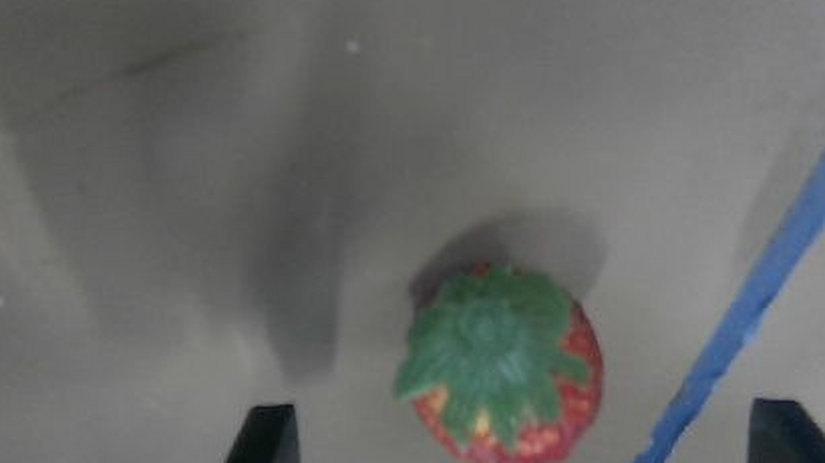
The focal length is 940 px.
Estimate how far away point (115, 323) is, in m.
0.14
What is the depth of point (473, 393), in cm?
13.7
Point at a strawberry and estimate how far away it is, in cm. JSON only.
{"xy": [502, 373], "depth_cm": 13.6}
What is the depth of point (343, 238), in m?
0.14
